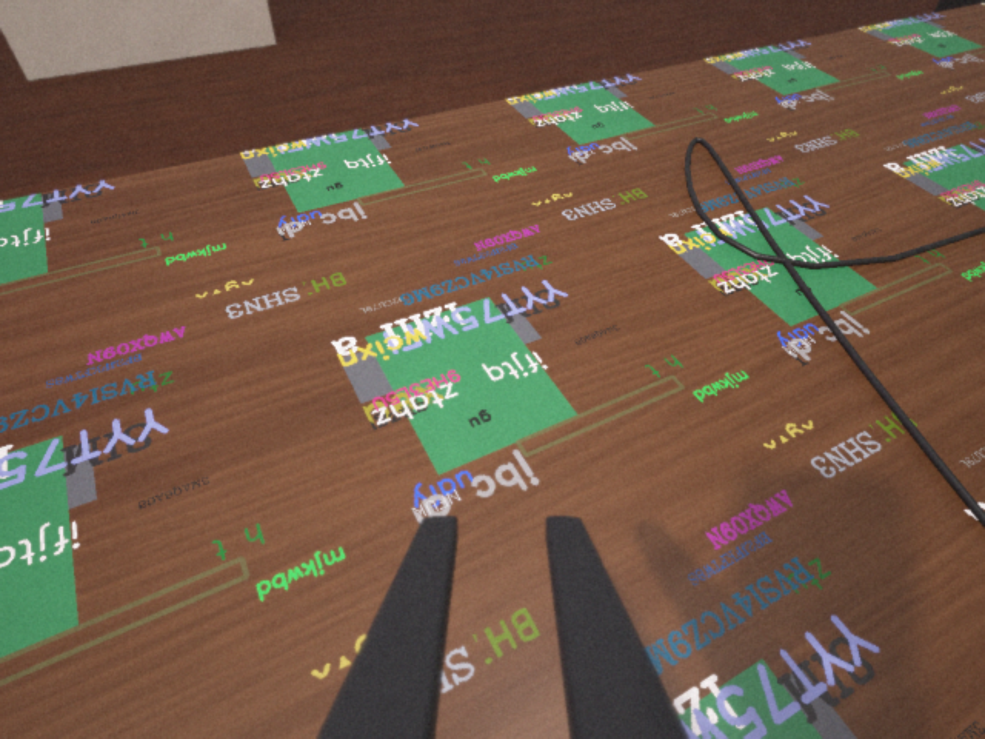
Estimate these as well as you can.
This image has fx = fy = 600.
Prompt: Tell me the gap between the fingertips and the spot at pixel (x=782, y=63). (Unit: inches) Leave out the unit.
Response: 17.1

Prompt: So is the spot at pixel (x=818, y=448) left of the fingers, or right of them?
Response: right

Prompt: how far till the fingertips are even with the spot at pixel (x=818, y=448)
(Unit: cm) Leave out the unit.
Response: 8.9

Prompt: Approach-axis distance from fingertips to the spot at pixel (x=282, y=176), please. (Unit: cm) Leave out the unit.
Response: 21.3

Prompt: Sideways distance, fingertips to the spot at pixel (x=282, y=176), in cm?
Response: left by 10.8

